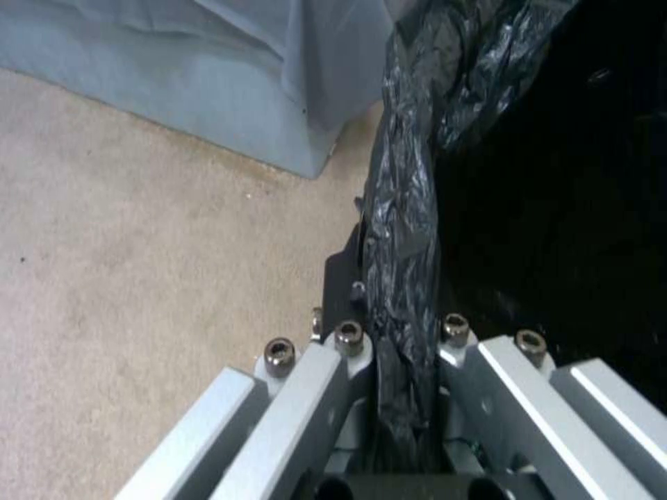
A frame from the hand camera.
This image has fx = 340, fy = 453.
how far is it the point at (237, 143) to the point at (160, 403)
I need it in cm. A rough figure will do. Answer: 33 centimeters.
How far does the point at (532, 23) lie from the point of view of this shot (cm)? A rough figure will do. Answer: 13 centimeters.
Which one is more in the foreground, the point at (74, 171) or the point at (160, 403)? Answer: The point at (160, 403).
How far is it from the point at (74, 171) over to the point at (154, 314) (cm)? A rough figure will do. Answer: 33 centimeters.
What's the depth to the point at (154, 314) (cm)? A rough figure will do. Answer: 49 centimeters.
